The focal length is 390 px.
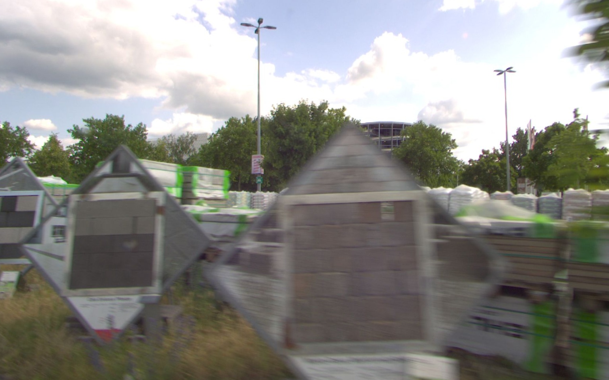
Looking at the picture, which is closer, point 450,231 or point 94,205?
point 450,231

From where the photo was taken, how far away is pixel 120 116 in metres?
46.1

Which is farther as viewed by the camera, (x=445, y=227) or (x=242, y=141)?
(x=242, y=141)

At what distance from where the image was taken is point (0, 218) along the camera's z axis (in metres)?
5.25

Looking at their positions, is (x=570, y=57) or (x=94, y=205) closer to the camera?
(x=570, y=57)

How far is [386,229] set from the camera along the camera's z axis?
2314mm

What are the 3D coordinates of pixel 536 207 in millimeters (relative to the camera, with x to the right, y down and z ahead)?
(8870, 641, 14366)

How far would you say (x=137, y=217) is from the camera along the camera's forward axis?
3728mm

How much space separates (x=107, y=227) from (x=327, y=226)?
7.96 ft

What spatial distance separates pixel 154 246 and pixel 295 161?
19.2m

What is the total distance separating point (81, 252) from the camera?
3.69 m

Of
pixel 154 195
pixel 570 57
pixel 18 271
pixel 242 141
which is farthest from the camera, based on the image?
pixel 242 141

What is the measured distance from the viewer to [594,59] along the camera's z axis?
1.63 meters

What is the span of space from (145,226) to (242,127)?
1962 inches

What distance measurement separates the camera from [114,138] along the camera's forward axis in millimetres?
44756

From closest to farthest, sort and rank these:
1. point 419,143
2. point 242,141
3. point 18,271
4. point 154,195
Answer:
point 154,195 → point 18,271 → point 242,141 → point 419,143

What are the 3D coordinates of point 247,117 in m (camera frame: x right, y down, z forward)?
(-7.55, -9.38, 52.43)

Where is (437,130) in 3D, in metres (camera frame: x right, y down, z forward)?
(20.69, -8.87, 58.90)

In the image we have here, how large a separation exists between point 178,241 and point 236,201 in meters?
17.3

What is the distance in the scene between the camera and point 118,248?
368cm

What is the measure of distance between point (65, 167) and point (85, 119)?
1574 centimetres

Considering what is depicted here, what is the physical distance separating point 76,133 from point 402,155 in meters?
42.7

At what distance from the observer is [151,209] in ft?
12.3
